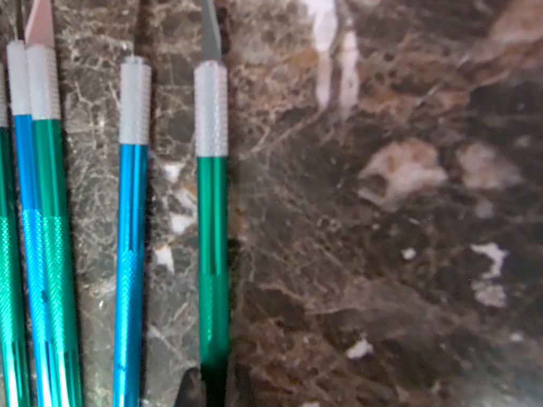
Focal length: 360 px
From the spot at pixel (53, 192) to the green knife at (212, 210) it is 0.05 m.
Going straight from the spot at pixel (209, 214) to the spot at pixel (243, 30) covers 0.04 m.
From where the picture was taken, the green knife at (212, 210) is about 0.09 m away.
